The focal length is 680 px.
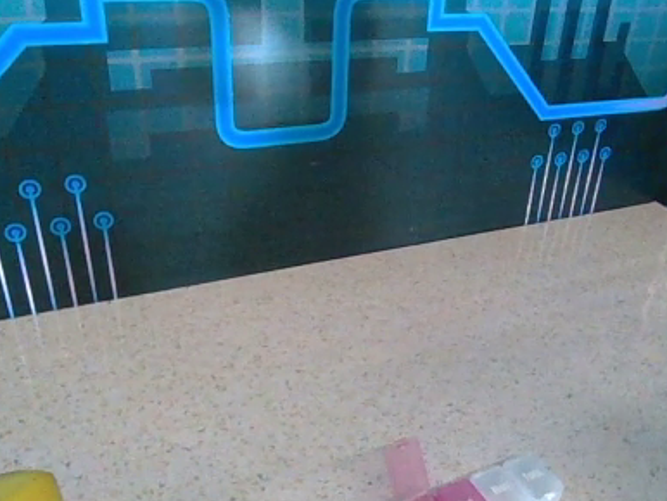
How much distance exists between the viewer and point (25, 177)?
597mm

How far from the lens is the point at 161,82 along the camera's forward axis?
603 millimetres

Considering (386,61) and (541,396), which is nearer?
(541,396)

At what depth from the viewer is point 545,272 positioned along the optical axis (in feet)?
2.467

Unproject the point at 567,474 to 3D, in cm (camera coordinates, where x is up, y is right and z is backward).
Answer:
(-17.0, 17.8, -49.3)

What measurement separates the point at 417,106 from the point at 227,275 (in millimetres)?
269

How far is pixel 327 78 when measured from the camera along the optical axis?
0.661 m

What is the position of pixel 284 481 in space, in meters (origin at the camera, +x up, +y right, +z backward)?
(-0.166, -0.035, -0.485)

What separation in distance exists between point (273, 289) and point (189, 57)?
9.46 inches

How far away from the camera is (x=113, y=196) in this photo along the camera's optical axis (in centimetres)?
63.4

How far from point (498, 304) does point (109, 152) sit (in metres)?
0.405

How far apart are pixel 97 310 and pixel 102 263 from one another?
4.6 cm

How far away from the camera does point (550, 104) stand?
0.780 m

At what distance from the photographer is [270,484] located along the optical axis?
18.97 inches

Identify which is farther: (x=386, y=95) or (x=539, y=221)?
(x=539, y=221)

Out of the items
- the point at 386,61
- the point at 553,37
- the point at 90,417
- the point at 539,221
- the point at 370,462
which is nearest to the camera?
the point at 370,462

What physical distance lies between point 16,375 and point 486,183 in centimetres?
53.2

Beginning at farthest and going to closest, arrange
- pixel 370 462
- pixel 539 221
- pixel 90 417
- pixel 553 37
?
pixel 539 221, pixel 553 37, pixel 90 417, pixel 370 462

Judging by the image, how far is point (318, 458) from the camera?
50.4 cm

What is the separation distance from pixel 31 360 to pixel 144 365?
0.317 ft

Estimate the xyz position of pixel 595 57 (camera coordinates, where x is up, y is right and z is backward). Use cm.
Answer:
(22.7, 30.8, -77.3)

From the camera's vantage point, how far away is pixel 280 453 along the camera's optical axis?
50.8 cm

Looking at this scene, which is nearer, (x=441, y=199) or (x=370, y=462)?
(x=370, y=462)
